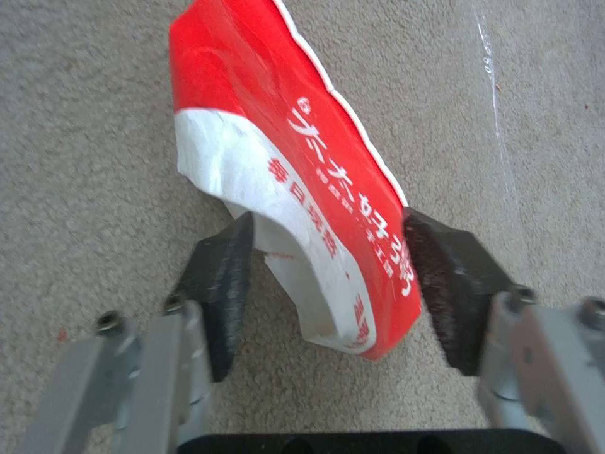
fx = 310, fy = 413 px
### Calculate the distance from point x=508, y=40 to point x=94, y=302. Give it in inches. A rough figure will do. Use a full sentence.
A string stretched from point x=508, y=40 to point x=94, y=302 would measure 14 inches.

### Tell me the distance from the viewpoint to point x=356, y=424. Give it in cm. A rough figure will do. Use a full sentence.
In camera coordinates, point x=356, y=424 has a depth of 18 centimeters.

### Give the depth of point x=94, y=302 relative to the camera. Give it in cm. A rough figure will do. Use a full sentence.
Seen from the camera, point x=94, y=302 lies at a depth of 14 centimeters.

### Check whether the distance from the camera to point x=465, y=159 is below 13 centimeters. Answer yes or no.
no

